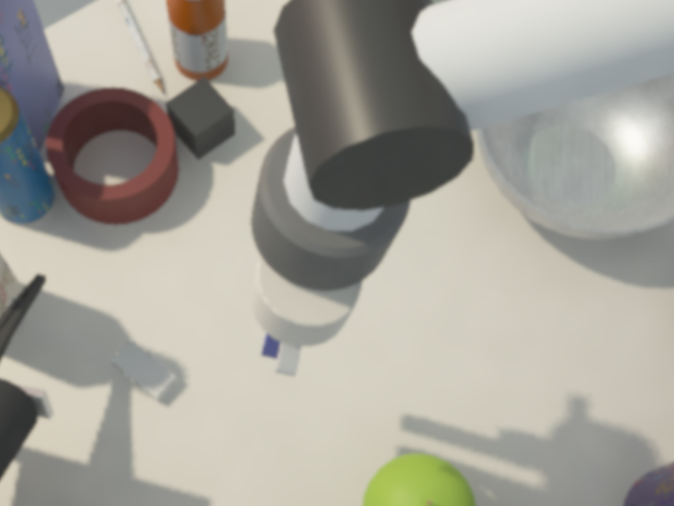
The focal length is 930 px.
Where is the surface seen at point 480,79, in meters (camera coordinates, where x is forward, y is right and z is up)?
(0.317, 0.047, 0.058)

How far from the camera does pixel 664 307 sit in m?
0.78

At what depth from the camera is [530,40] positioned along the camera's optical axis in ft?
1.03

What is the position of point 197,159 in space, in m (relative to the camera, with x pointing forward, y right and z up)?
(0.800, -0.120, 0.080)

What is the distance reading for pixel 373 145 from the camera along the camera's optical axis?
12.12 inches

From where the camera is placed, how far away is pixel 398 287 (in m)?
0.77

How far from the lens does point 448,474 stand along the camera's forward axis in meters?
0.65

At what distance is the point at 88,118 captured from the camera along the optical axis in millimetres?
771

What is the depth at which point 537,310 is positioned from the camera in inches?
30.35

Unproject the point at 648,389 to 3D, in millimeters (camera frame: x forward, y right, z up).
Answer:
(752, 247, -109)

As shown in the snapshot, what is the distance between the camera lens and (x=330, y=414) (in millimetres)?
723

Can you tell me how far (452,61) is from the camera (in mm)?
316
